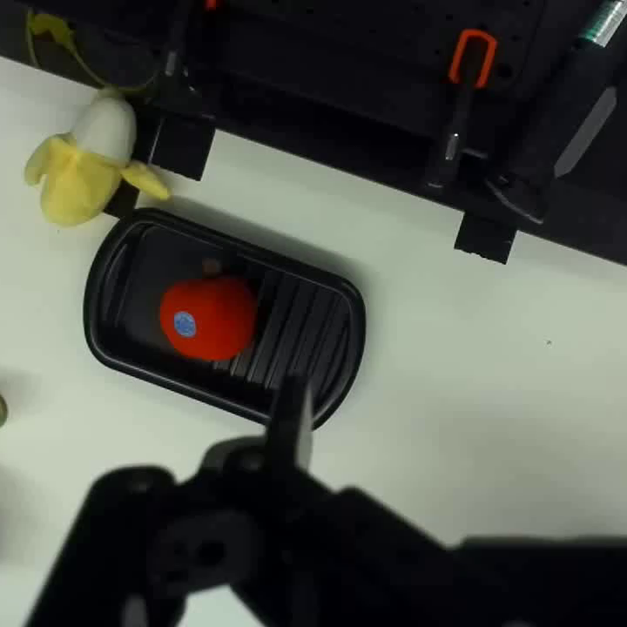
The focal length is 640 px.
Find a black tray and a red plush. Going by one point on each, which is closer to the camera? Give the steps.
Black tray: pixel (310, 327), depth ~ 58.8 cm
Red plush: pixel (205, 312), depth ~ 52.2 cm
Compare the depths: 52.2 < 58.8
Closer: red plush
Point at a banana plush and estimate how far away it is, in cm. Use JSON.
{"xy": [82, 162], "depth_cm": 54.4}
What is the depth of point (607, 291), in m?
0.580
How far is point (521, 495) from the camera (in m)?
0.609
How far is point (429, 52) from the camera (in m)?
0.475
